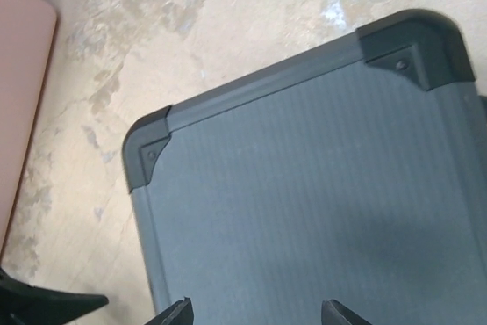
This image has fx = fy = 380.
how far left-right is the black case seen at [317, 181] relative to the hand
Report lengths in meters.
About 0.034 meters right.
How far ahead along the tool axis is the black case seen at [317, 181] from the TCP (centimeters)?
About 8.4 centimeters, forward only.
